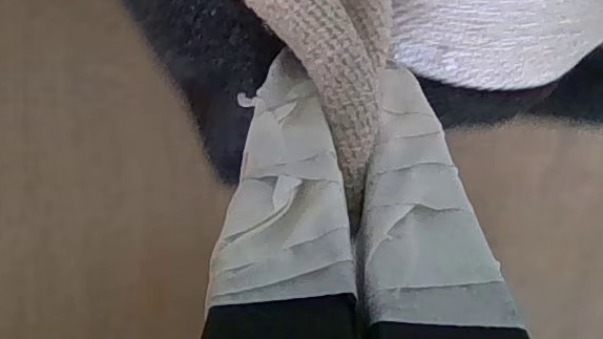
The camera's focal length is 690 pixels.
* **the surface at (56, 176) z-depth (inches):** 18.4
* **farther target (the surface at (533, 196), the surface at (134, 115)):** surface at (533, 196)
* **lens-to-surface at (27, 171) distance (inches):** 17.9
